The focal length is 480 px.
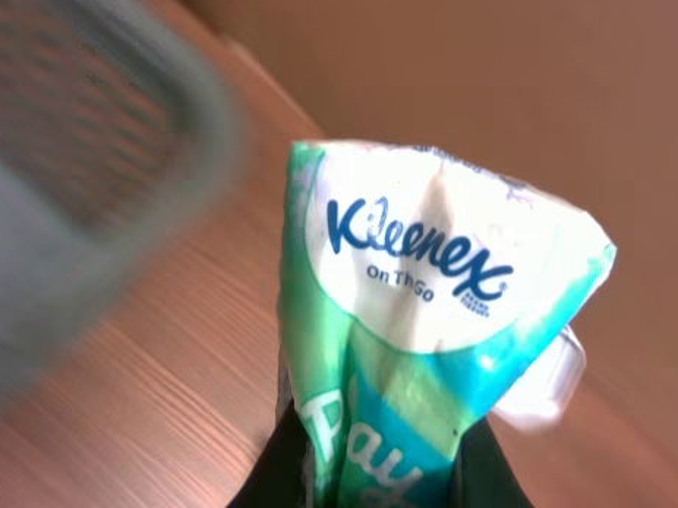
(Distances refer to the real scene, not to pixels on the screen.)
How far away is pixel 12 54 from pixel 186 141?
19.8cm

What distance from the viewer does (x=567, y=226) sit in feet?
0.220

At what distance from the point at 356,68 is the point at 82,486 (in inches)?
21.84

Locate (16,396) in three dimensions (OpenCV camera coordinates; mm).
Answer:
(-268, 118, 401)

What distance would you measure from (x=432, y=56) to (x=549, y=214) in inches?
21.59

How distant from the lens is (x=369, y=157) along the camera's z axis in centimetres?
7.2

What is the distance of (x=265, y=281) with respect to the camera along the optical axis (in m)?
0.546

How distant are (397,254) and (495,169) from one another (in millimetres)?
563

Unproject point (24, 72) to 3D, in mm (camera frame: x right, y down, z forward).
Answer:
(-343, -198, 527)

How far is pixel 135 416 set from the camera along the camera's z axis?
0.433 meters

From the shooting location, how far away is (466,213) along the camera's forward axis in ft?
0.220

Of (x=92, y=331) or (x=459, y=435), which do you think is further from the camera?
(x=92, y=331)

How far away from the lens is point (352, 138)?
27.88 inches

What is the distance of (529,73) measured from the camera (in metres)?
0.502

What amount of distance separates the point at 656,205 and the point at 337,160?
544mm

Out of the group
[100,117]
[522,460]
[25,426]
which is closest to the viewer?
[25,426]

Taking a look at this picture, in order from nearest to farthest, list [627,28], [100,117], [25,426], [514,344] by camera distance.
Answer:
1. [514,344]
2. [25,426]
3. [627,28]
4. [100,117]

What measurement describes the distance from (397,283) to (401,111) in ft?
1.958

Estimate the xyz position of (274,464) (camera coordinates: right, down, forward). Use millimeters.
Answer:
(-8, 28, 62)

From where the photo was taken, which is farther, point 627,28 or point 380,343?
point 627,28

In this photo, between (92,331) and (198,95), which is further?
(198,95)

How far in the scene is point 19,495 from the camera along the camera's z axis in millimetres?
377

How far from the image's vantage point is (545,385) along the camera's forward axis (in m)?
0.566
